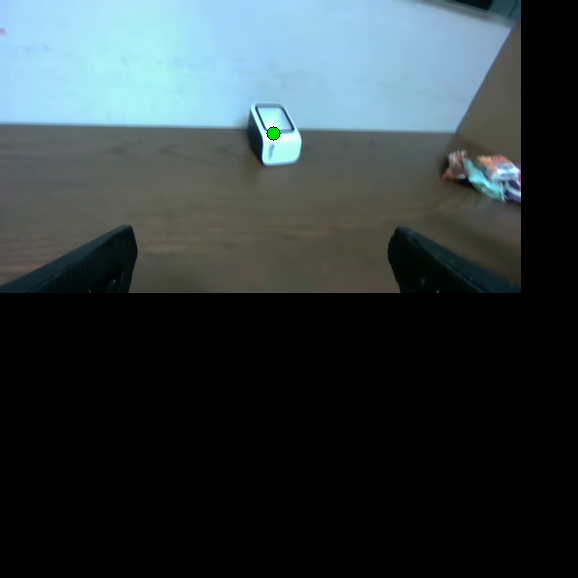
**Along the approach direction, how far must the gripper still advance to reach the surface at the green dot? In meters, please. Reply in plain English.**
Looks like 0.401 m.

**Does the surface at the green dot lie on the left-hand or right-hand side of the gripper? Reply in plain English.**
Right for the surface at the green dot.

